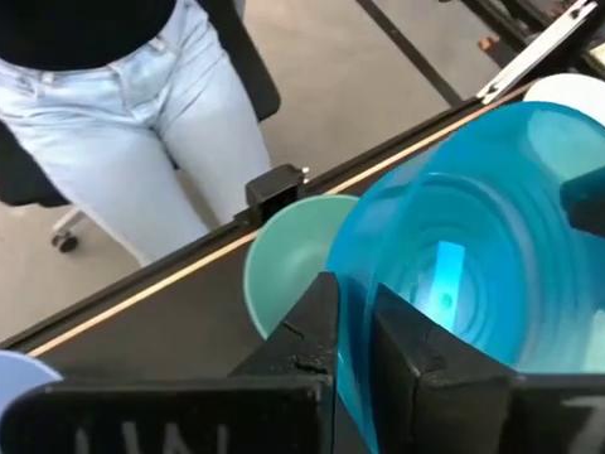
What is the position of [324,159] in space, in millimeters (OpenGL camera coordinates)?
(79, 238, -1456)

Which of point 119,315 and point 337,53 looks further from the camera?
point 337,53

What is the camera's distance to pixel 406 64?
1.693 metres

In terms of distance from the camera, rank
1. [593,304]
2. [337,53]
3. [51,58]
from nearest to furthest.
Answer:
1. [593,304]
2. [51,58]
3. [337,53]

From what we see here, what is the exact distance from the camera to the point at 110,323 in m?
0.374

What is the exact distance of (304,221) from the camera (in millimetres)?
374

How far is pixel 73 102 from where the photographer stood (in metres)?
0.635

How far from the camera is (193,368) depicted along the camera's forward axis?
361 mm

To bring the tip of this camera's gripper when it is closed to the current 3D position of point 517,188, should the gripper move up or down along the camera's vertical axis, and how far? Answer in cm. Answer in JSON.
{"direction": "up", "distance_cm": 3.1}

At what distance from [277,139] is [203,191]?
734 mm

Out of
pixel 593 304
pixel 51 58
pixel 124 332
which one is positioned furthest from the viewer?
pixel 51 58

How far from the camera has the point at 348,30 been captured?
1.768m

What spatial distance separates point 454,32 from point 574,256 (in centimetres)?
197.0

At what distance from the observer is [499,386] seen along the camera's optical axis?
1.46 inches

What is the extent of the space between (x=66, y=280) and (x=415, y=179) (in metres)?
1.325

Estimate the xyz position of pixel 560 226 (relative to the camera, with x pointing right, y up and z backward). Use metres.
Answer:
(0.091, 0.000, -0.143)

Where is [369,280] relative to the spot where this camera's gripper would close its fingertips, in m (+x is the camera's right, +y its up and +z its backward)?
(0.001, 0.007, 0.021)

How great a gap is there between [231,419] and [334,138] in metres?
1.512

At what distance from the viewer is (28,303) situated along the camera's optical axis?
1.170m

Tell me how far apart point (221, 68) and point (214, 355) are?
554 millimetres

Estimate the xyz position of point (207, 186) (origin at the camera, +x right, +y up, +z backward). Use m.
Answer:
(-0.179, 0.078, -0.785)

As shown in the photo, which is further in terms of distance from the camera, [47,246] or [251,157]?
[47,246]

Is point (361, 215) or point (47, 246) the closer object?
point (361, 215)

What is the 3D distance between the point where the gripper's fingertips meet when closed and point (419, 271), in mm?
46

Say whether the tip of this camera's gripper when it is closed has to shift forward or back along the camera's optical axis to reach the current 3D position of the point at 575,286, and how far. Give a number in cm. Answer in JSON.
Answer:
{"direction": "forward", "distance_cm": 3.8}

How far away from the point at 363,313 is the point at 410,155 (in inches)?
16.39

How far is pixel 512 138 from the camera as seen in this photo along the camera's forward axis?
12.8cm
